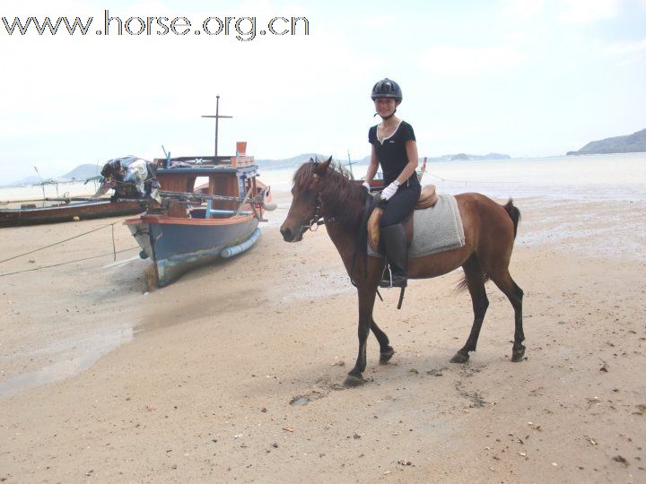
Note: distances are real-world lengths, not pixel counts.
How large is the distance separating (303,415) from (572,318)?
355 centimetres

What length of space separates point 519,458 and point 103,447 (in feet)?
9.77

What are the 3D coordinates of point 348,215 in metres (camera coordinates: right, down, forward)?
(0.24, -0.25, 5.03)

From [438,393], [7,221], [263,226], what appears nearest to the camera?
[438,393]

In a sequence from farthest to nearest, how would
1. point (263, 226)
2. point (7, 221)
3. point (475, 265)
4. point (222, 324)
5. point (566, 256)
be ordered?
point (7, 221), point (263, 226), point (566, 256), point (222, 324), point (475, 265)

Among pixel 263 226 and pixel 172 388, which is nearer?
pixel 172 388

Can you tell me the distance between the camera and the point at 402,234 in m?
4.96

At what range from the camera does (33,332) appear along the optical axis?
795 centimetres

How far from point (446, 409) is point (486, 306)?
1.61 meters

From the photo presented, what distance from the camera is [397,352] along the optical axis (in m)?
5.77

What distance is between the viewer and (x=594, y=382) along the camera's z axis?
4527 millimetres

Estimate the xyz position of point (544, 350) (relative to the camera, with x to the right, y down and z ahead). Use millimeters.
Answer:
(2205, 1087, 5363)

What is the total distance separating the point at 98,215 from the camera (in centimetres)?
2453

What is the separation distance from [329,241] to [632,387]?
29.6 feet

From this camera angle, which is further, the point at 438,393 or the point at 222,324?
the point at 222,324

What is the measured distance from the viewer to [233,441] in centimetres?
400

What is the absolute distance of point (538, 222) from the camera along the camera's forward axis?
1409cm

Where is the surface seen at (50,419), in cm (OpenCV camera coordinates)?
(-236, 154, 466)

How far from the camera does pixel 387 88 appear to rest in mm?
4984

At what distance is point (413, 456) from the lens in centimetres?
365

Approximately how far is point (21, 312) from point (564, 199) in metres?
18.5

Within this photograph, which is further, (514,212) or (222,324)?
(222,324)

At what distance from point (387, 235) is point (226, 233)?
25.4 feet
